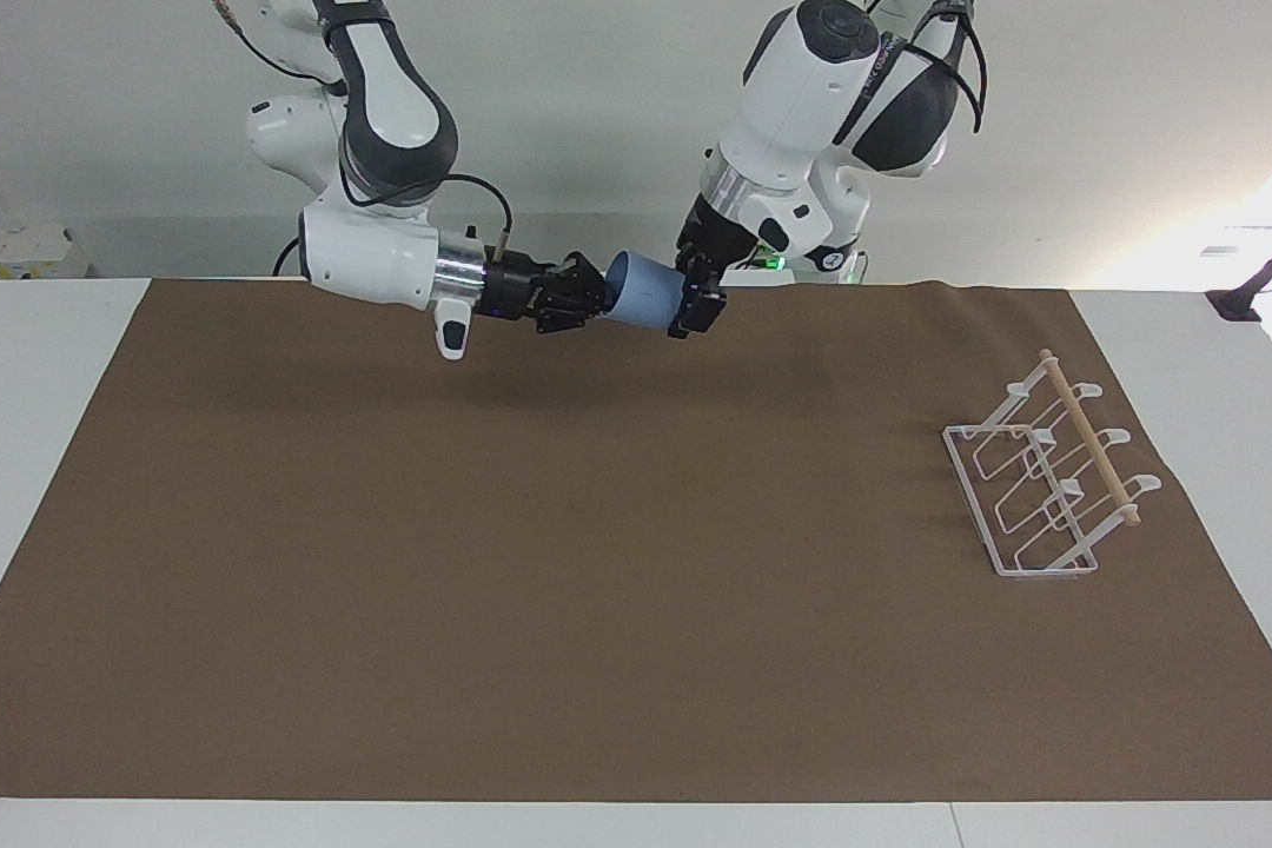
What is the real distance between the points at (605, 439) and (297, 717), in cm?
52.8
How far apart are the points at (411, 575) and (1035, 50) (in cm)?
170.6
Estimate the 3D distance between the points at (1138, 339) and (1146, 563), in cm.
43.9
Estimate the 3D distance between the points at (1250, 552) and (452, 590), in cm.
106.5
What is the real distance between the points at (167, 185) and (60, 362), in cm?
83.9
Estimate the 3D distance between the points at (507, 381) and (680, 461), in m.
0.293
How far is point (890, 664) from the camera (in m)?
0.867
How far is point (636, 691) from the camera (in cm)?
85.0
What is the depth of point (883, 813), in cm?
77.5
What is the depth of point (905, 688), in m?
0.853
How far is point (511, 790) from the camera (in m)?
0.784
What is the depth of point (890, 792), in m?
0.788
